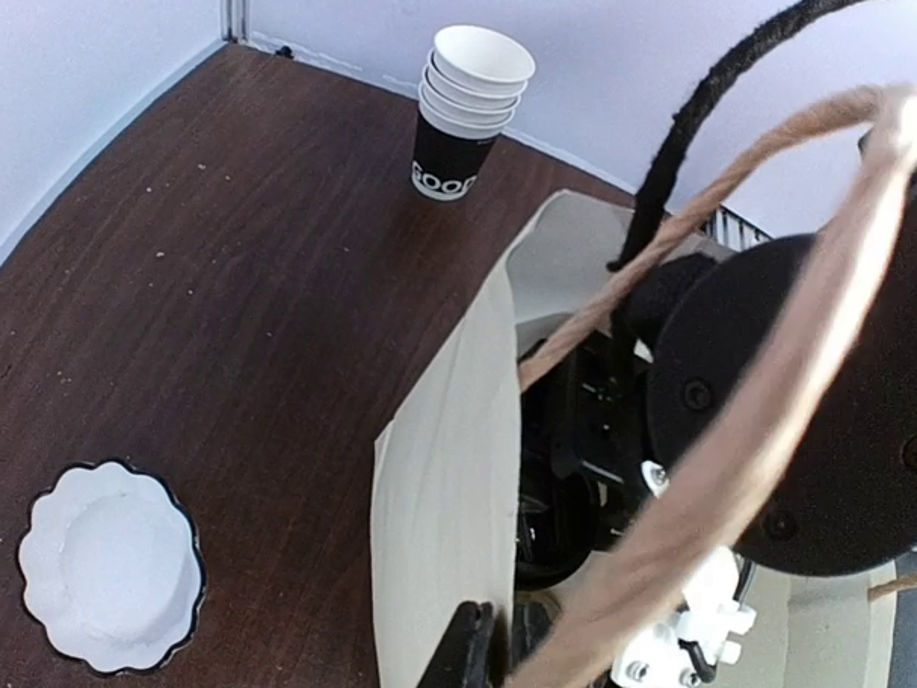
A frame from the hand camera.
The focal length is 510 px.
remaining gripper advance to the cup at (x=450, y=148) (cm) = 40.3
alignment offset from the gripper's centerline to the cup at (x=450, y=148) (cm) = 4.6 left, 8.3 up
